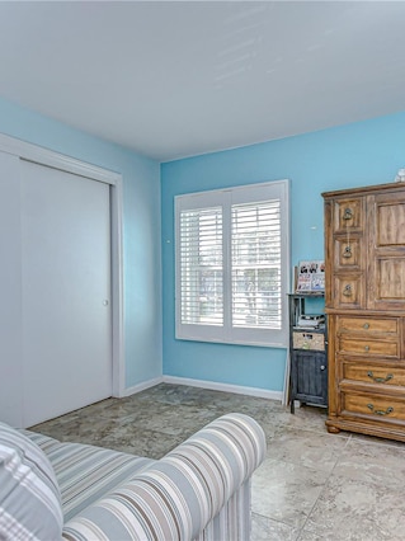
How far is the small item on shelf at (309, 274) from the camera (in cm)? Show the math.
Edges: (309, 260), (309, 292)
Real size ≈ 29.3 cm
Size in pixels = 292 - 260 = 32 px
Focal length ≈ 360 px
Depth = focal length * real size / size in pixels = 360 * 29.3 / 32 = 329.6 cm
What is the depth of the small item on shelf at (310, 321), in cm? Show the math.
Edges: (296, 322), (325, 322)
Real size ≈ 26.1 cm
Size in pixels = 325 - 296 = 29 px
Depth = focal length * real size / size in pixels = 360 * 26.1 / 29 = 324.0 cm
